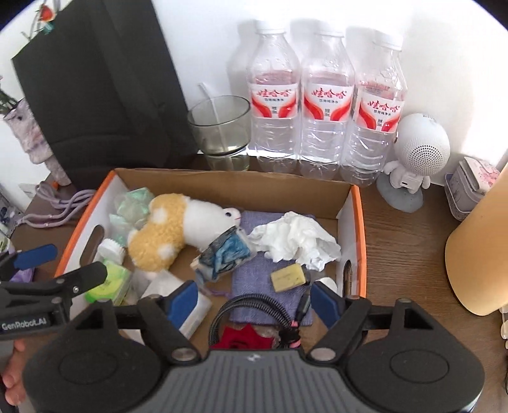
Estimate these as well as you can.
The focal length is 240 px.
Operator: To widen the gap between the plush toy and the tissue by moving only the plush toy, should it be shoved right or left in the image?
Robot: Left
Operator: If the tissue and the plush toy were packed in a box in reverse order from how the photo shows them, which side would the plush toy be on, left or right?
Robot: Right
